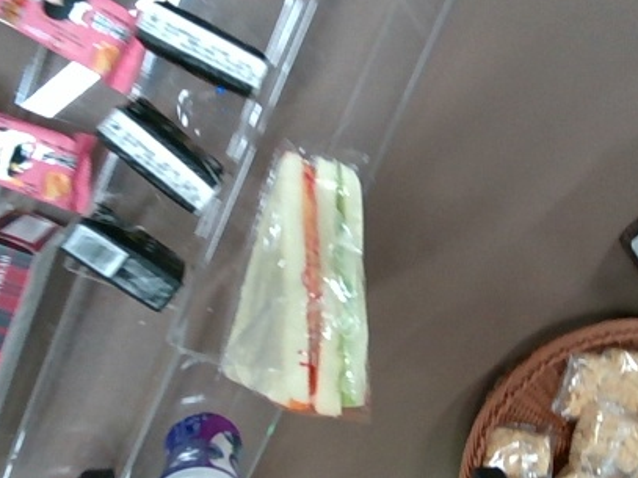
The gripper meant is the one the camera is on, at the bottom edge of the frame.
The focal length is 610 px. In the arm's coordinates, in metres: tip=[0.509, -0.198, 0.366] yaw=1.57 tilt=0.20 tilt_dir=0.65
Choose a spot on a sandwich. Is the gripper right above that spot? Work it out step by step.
Sandwich: pixel (297, 347)
Where the gripper would land: (281, 282)
Gap right in the image ≈ 0.005 m
Gap up in the image ≈ -0.025 m
Image right, in the arm's axes = (cos(yaw), sin(yaw)) = (cos(1.57), sin(1.57)) = (0.001, 1.000)
Image up, in the arm's axes = (-sin(yaw), cos(yaw)) = (-1.000, 0.001)
Move = gap right × image right + gap up × image up = 0.005 × (0.001, 1.000) + (-0.025) × (-1.000, 0.001) = (0.025, 0.005) m
Goal = tip + move = (0.509, -0.198) + (0.025, 0.005) = (0.534, -0.193) m
Distance to move = √(0.025² + 0.005²) = 0.025 m
Lined up (within 0.02 m)? 0.025 ≥ 0.02, so no
